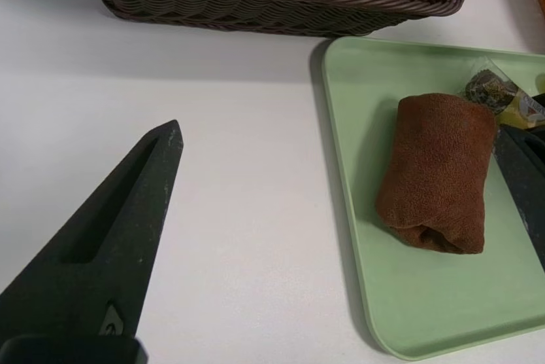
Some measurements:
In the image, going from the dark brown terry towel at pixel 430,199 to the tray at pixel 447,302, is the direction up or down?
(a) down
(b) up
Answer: (a) down
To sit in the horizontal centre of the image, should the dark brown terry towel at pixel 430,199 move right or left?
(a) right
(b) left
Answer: (b) left
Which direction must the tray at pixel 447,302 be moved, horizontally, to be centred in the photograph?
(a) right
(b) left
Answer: (b) left
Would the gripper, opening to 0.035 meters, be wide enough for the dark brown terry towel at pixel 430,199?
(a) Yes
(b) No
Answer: (b) No
